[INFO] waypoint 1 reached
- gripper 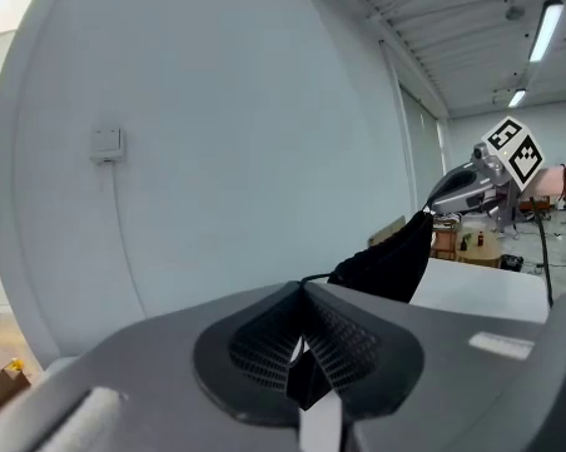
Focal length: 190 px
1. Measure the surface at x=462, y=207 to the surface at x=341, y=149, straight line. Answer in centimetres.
73.7 centimetres
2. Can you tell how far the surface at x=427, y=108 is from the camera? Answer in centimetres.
274.0 centimetres
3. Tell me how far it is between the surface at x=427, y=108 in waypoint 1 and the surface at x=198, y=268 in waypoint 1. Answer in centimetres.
463.9 centimetres
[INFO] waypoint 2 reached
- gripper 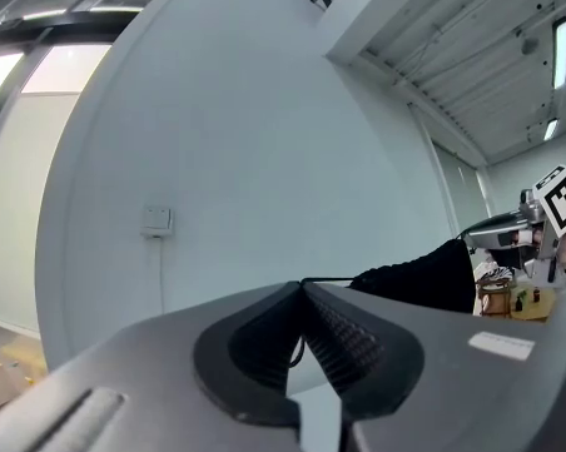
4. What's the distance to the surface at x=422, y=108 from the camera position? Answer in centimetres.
148.7 centimetres
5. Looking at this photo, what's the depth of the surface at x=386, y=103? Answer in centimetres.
117.8 centimetres
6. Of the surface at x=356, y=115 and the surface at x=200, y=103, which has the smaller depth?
the surface at x=200, y=103
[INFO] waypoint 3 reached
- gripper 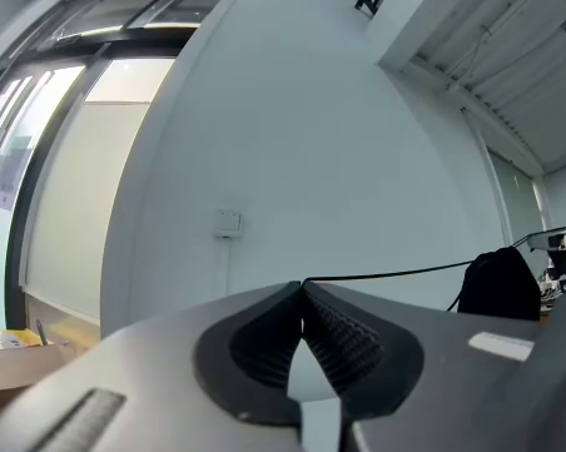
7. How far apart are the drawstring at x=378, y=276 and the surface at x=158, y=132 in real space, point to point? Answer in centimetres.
95.4 centimetres
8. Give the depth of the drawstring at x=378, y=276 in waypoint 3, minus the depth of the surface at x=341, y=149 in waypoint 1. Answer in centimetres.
-20.2 centimetres
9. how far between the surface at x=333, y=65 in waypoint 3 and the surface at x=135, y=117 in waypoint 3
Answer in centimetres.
123.3 centimetres
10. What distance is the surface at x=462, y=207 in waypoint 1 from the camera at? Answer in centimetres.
21.0 centimetres
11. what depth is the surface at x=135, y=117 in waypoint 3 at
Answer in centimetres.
86.2 centimetres
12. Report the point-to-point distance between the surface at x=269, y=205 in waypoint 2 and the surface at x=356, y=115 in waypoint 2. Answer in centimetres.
82.2 centimetres
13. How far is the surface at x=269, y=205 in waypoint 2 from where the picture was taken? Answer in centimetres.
64.0 centimetres
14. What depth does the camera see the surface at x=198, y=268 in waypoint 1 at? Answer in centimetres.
53.5 centimetres
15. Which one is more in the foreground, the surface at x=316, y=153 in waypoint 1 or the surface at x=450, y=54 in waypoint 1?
the surface at x=316, y=153 in waypoint 1
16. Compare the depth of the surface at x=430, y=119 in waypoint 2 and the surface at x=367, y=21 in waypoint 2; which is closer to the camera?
the surface at x=367, y=21 in waypoint 2
